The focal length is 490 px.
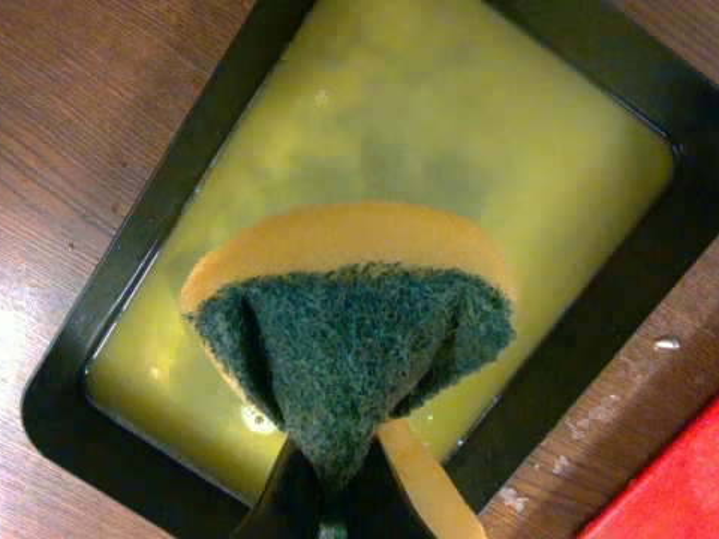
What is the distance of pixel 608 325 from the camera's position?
205 millimetres

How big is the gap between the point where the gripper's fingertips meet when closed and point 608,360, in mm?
143

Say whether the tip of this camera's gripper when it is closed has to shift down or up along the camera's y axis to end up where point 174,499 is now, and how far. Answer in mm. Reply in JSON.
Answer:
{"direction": "down", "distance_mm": 75}

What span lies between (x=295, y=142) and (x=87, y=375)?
15.2 centimetres

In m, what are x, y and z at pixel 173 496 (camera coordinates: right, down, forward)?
(-0.089, 0.108, 0.226)

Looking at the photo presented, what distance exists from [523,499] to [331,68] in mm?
230

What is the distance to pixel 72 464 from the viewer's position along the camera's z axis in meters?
0.205

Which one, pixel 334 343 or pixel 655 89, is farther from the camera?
pixel 655 89

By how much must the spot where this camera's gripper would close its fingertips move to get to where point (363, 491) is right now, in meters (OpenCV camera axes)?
(0.006, -0.003, -0.027)

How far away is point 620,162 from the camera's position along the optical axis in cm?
22.0

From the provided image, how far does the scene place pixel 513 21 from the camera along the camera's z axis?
0.208 metres

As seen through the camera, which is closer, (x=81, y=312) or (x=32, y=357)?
(x=81, y=312)

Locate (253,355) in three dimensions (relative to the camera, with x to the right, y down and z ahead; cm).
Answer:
(-1.7, 1.4, 7.8)

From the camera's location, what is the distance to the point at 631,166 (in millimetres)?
220

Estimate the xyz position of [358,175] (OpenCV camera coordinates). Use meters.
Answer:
(-0.001, -0.042, 0.220)

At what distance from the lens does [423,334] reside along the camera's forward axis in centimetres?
7.4

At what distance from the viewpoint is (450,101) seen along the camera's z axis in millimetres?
215

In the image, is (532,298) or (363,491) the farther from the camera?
(532,298)

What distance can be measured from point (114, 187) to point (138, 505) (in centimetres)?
14.5

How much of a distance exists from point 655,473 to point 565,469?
4.3cm

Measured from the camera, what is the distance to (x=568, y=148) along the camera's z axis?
0.219 metres

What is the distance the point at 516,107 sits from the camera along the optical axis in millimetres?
216

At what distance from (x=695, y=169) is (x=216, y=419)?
9.63 inches

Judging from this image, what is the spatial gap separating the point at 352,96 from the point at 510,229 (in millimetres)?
93

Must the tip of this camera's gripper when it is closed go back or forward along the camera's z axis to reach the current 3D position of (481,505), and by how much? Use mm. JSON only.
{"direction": "forward", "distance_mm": 112}

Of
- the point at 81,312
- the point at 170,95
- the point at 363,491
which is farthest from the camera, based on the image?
the point at 170,95

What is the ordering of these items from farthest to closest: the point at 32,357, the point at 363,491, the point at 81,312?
the point at 32,357 > the point at 81,312 > the point at 363,491
